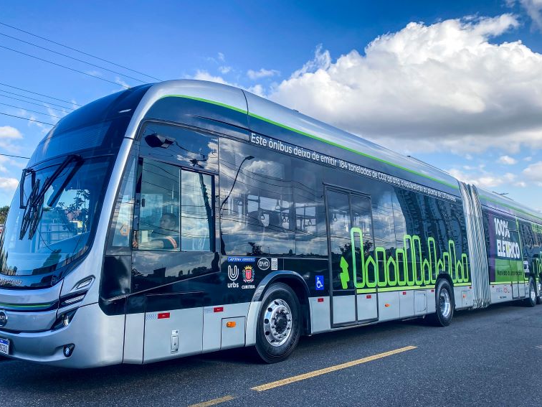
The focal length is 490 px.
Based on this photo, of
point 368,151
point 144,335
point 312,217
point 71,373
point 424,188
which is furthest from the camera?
point 424,188

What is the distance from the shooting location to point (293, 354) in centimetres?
748

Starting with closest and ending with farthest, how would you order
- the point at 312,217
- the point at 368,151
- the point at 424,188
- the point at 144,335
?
1. the point at 144,335
2. the point at 312,217
3. the point at 368,151
4. the point at 424,188

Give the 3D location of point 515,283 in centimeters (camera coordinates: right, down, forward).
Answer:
(800, 260, 1600)

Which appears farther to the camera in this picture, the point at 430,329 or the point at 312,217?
the point at 430,329

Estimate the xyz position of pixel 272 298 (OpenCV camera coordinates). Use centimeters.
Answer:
(1, 131, 669)

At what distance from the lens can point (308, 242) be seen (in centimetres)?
742

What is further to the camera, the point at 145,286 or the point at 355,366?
the point at 355,366

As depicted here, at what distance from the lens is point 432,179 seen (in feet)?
40.0

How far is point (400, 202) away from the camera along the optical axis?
10.4 meters

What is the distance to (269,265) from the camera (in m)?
6.66

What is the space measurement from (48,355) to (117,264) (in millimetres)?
1078

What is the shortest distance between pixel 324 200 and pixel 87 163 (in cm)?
390

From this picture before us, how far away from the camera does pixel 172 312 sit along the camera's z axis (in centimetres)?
533

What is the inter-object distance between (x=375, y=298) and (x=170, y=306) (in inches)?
181

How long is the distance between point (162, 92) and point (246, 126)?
1.40 metres

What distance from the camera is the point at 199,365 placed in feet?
21.6

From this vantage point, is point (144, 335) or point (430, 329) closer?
point (144, 335)

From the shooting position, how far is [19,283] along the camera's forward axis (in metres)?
5.11

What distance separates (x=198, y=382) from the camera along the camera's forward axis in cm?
564

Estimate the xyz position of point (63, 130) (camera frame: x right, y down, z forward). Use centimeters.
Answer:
(-265, -93, 615)

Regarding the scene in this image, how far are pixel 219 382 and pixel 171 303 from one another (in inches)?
44.8

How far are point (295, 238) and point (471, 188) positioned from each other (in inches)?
358
